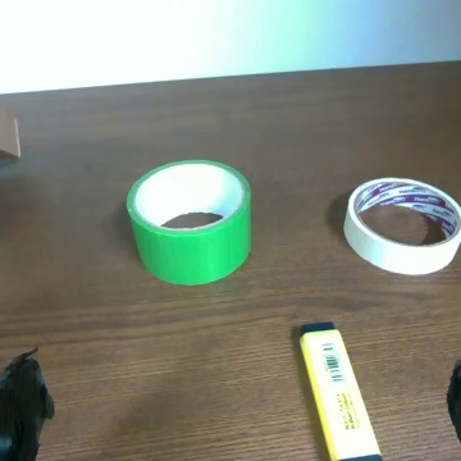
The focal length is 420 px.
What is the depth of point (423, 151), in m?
0.443
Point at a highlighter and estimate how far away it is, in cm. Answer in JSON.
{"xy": [338, 398], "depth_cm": 22.6}
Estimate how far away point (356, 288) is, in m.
0.301
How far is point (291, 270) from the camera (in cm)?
31.5
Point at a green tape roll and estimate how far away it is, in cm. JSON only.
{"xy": [191, 256], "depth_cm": 28.5}
